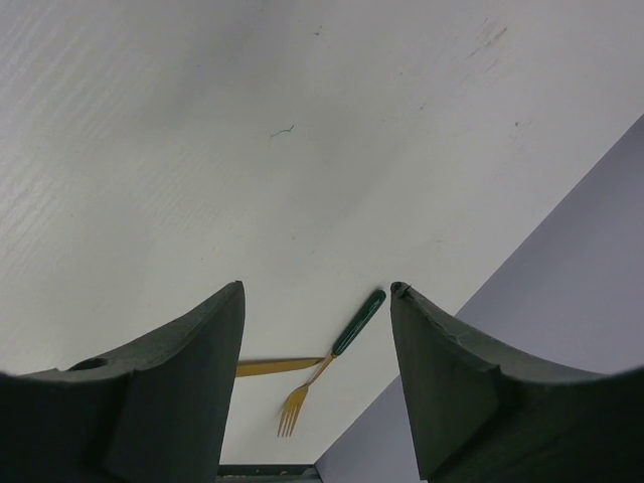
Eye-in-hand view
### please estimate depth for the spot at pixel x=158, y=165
Looking through the camera, the spot at pixel x=158, y=165 is about 21.7 cm away.

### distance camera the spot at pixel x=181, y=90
The spot at pixel x=181, y=90 is at a depth of 20.2 cm.

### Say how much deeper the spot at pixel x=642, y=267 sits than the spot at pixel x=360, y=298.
Measured from the camera, the spot at pixel x=642, y=267 sits behind the spot at pixel x=360, y=298 by 9.5 cm.

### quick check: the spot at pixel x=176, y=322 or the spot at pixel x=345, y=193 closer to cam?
When the spot at pixel x=176, y=322 and the spot at pixel x=345, y=193 are compared by distance to the camera, the closer is the spot at pixel x=176, y=322.

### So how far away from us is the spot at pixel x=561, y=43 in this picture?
In this image, the depth of the spot at pixel x=561, y=43 is roughly 33.0 cm.

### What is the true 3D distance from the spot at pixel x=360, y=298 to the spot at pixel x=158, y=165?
Measured point to point, the spot at pixel x=360, y=298 and the spot at pixel x=158, y=165 are 23.0 cm apart.

